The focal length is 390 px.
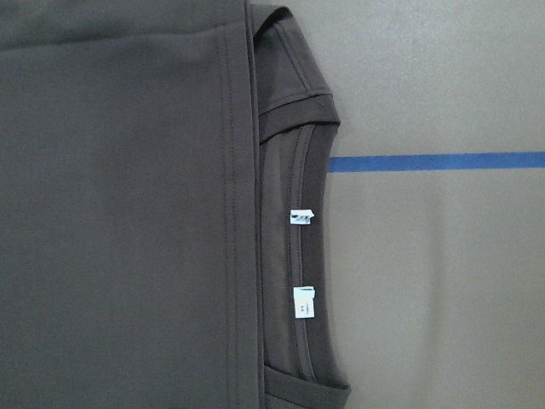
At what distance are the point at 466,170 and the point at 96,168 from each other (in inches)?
9.47

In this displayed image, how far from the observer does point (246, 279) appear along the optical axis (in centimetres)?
25.1

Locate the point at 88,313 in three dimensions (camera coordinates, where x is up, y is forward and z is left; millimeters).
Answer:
(-74, 264, 124)

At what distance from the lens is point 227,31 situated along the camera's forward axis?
0.854 feet

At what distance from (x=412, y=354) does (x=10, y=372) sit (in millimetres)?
268

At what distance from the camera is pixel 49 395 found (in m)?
0.264

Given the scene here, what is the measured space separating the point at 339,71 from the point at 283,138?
0.185 feet

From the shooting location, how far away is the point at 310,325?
0.247m

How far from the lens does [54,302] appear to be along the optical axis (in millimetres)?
267

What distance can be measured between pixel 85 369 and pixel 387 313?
0.661ft

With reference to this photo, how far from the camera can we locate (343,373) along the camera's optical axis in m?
0.246

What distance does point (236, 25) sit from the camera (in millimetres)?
260

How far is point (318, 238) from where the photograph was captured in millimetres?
249

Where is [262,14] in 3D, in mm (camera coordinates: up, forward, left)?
(123, 258, 7)

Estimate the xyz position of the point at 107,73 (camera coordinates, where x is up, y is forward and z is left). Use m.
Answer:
(0.089, 0.270, 0.114)

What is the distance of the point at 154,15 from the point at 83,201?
0.135 metres

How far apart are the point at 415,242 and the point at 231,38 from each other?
0.581ft

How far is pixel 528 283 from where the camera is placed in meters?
0.237

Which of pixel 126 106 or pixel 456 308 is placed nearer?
pixel 456 308

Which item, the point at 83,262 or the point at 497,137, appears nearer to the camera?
the point at 497,137

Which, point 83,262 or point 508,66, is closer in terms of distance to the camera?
point 508,66
